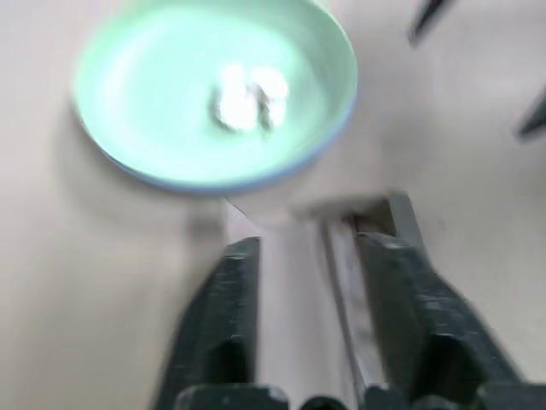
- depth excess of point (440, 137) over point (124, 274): 0.037 m
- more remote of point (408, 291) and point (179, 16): point (179, 16)
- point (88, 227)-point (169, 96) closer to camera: point (88, 227)
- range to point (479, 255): 0.201 m
